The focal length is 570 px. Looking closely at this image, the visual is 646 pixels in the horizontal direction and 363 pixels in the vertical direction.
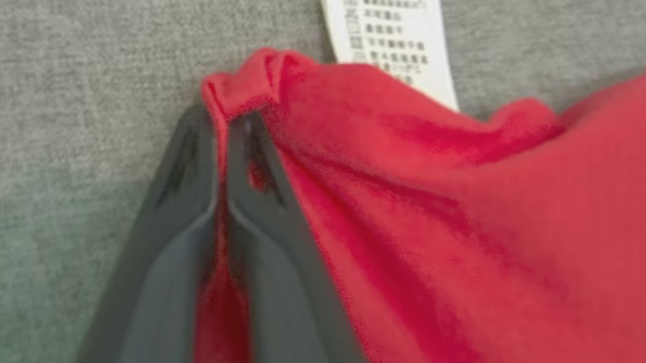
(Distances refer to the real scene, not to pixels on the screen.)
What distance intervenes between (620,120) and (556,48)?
0.018 m

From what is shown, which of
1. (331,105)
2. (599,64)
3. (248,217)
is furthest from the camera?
(599,64)

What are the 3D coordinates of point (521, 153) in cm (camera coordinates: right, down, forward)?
(3.7, -0.6, 11.6)

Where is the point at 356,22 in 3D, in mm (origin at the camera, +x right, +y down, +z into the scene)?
(7, -31, 109)

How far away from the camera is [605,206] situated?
12.0 cm

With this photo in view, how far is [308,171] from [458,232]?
0.028 metres

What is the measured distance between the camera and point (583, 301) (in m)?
0.115

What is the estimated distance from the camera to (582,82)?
0.421 ft

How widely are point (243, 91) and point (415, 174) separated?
0.034 m

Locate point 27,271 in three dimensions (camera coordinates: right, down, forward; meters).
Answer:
(-0.044, 0.014, 0.081)

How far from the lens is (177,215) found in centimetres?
7.6

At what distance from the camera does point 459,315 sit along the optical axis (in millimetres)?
105

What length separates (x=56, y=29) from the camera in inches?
3.42

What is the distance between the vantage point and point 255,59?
0.326ft

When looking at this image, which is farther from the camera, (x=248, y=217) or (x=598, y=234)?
(x=598, y=234)

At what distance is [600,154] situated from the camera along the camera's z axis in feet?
0.400

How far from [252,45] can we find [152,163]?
29 mm

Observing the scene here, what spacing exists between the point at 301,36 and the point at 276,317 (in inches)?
2.17

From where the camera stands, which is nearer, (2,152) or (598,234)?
(2,152)

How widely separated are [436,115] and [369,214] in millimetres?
23

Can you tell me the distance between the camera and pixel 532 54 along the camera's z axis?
125mm

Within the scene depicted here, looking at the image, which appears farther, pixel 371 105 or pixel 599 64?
pixel 599 64

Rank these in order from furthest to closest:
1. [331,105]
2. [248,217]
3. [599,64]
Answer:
1. [599,64]
2. [331,105]
3. [248,217]
